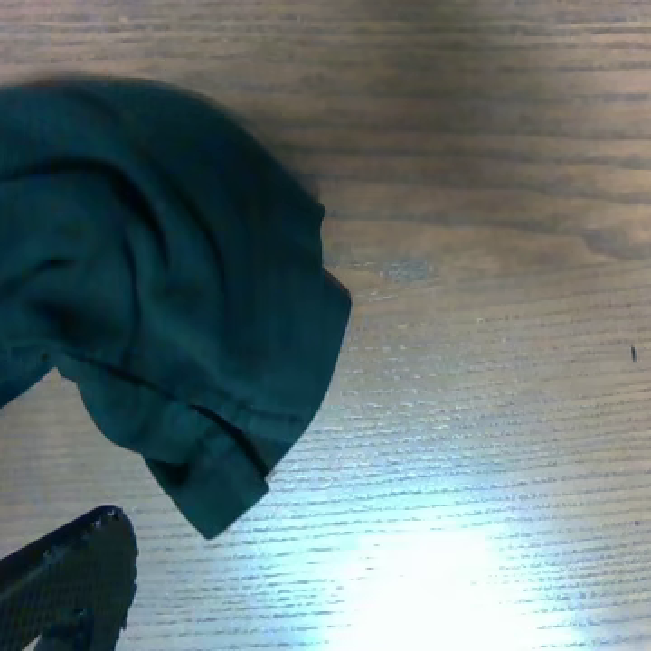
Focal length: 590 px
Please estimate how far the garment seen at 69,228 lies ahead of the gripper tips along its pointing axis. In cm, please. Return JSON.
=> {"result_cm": 10.8}
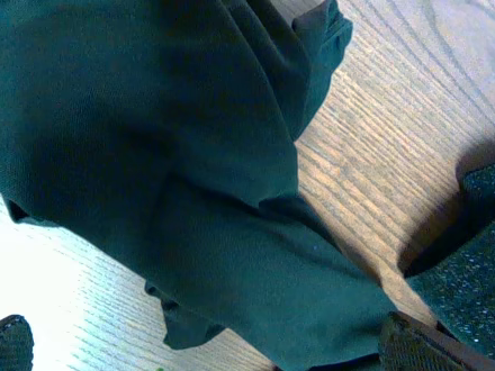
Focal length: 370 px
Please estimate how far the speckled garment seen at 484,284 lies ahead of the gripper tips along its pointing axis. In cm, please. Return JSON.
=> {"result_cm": 17.9}
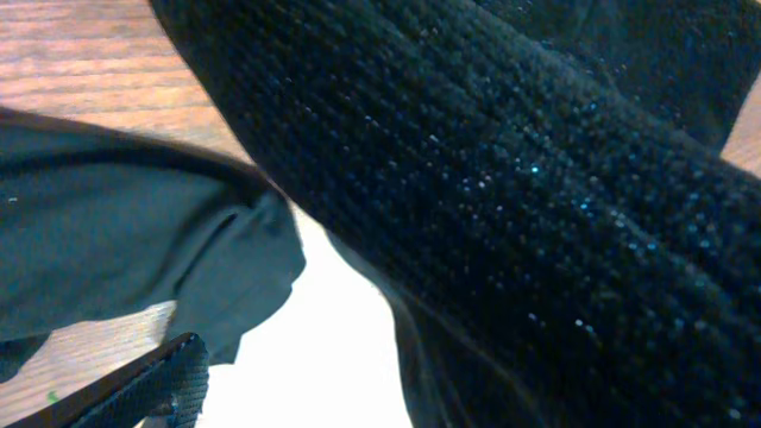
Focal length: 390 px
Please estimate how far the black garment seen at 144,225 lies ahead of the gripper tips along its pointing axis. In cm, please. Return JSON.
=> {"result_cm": 13.5}
